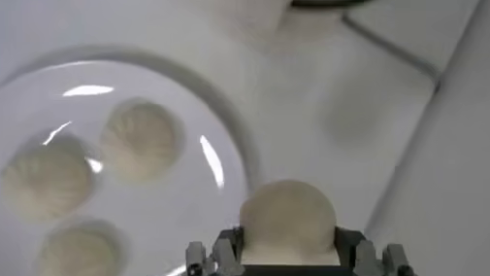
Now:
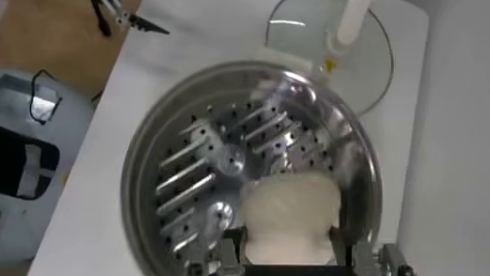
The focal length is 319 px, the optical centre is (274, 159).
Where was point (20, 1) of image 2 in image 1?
out of view
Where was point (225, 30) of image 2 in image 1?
out of view
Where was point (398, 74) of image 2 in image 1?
out of view
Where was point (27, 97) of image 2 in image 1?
out of view
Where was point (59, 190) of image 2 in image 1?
out of view
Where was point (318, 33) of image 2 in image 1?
out of view
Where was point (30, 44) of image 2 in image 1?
out of view
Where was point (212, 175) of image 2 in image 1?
out of view
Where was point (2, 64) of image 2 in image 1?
out of view
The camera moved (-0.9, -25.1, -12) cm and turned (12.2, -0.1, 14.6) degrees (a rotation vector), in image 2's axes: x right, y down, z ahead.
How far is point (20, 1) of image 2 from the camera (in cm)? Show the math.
Same point in image 1: out of view, so can't triangulate
Depth by eye ≈ 125.5 cm
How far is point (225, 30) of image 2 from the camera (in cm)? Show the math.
Same point in image 1: out of view, so can't triangulate
Depth by eye ≈ 61.7 cm
